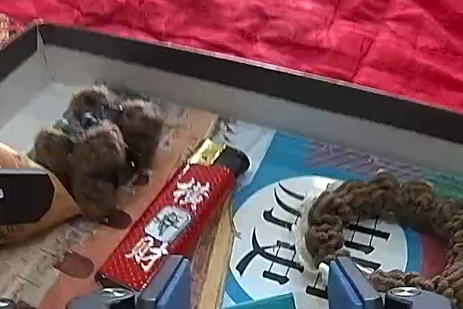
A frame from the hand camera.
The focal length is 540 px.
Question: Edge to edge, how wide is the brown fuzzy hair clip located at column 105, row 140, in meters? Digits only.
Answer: 0.050

